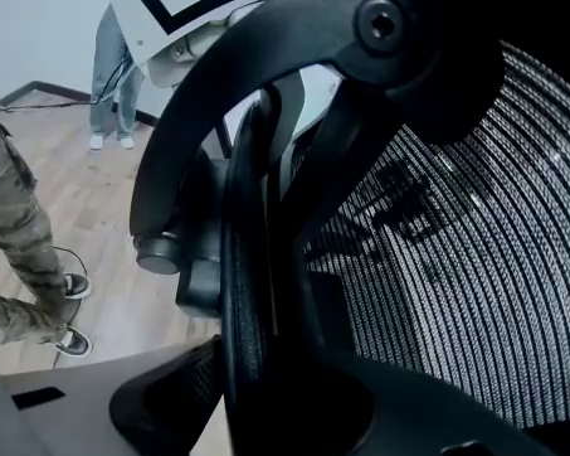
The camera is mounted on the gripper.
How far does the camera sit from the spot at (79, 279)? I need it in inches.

19.1 inches

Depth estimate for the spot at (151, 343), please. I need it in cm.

57.5 centimeters

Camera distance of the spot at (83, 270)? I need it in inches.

20.3 inches

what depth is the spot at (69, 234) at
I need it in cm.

52.8 centimeters

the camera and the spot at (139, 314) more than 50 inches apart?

no

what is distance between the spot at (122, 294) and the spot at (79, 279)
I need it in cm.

20.2 centimeters

